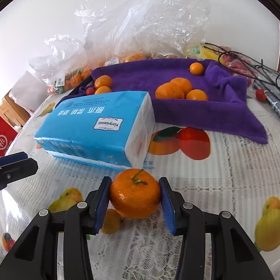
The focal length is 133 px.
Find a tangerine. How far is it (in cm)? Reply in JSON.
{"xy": [134, 193], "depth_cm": 9.3}
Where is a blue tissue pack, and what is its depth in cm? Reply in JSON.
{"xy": [100, 127], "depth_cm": 11.8}
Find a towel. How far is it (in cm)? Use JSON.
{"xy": [197, 103], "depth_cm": 14.5}
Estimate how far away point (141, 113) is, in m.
0.126
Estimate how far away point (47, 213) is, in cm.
6.1
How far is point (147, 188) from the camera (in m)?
0.096
